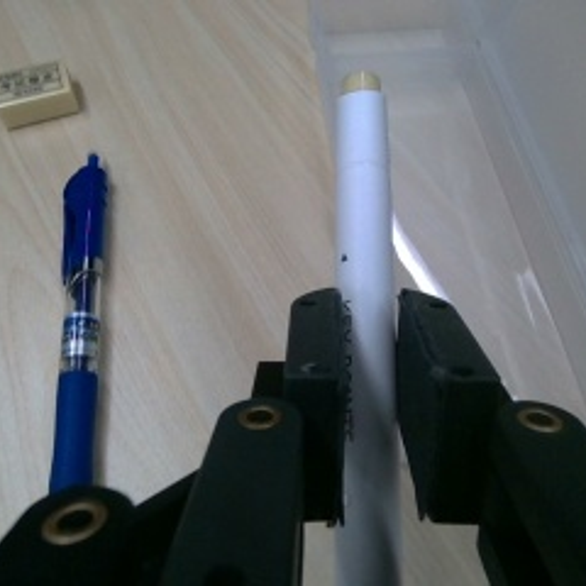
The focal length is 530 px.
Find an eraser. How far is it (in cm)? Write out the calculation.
Location: (30, 96)
Opposite edges: (27, 66), (40, 121)
Size in pixels = √((40 - 27)² + (121 - 66)²) = 57 px
Actual size ≈ 2.4 cm
Distance from the camera = focal length · actual size / size in pixels = 530 · 2.4 / 57 = 22.3 cm
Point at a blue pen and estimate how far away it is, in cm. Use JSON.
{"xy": [81, 330], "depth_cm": 17.2}
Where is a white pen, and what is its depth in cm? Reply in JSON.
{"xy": [365, 230], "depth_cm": 10.1}
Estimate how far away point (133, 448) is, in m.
0.165
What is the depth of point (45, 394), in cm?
17.2
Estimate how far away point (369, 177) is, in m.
0.107
